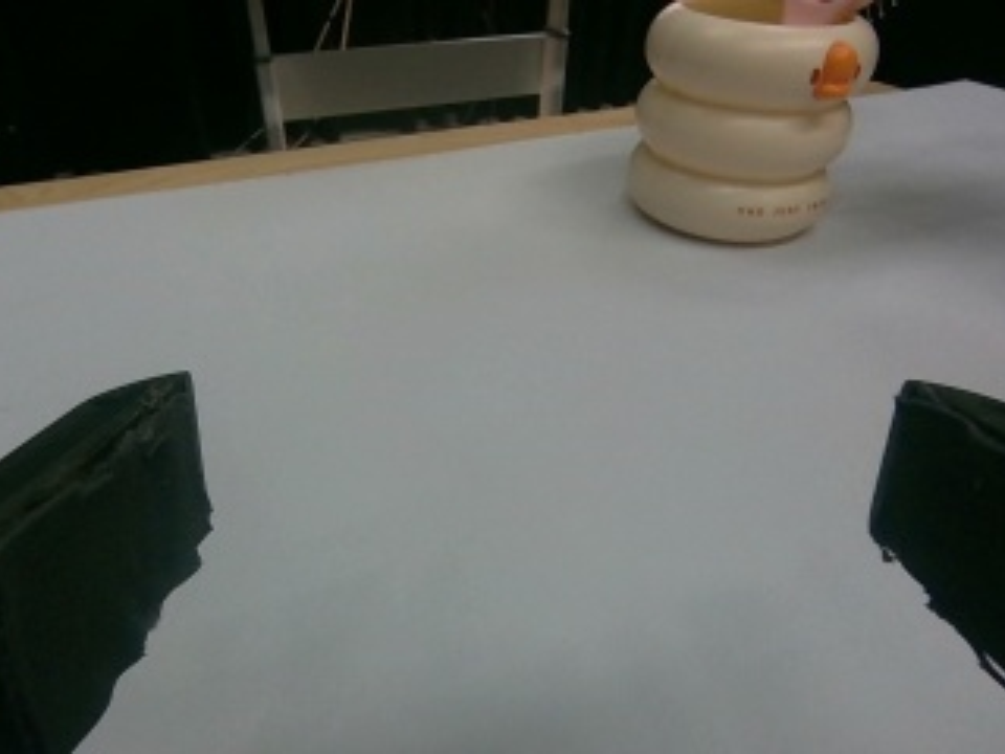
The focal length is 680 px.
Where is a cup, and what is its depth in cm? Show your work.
Position in the image: (755, 142)
Edge pixels: (635, 105), (848, 127)
Size in the image = √((848 - 635)² + (127 - 105)²) = 214 px
Real size ≈ 9.8 cm
Depth = focal length · real size / size in the image = 680 · 9.8 / 214 = 31.1 cm
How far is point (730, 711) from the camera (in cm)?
15.6
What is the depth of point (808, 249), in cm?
33.8
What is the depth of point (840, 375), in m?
0.258
